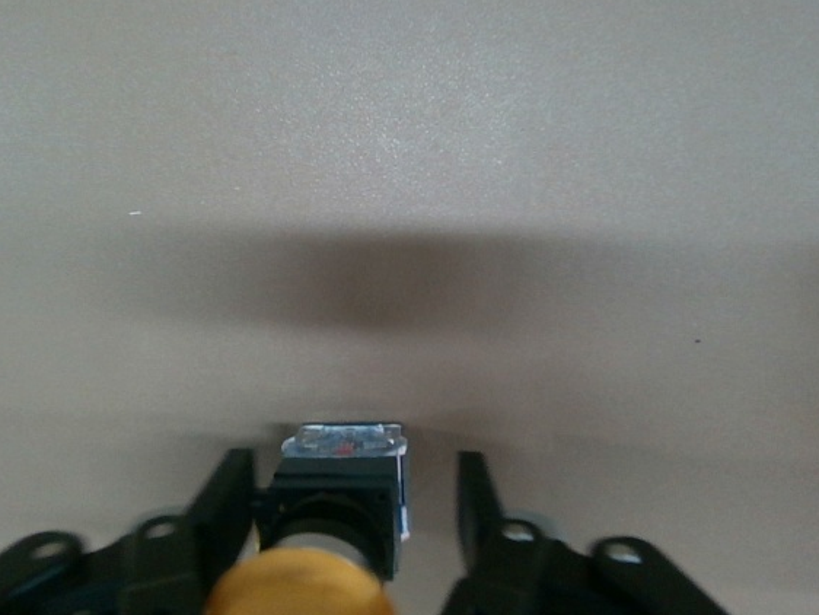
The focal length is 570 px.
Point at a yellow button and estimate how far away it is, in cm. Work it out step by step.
Location: (284, 586)
Opposite edges: (214, 585), (381, 585)
Span in the image = 381 - 214 = 167 px
Actual span ≈ 3.2 cm
Depth = focal length × actual span / span in the image = 570 × 3.2 / 167 = 10.9 cm
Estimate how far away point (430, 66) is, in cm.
16.6
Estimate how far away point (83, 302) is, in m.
0.181
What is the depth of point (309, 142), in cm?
17.1
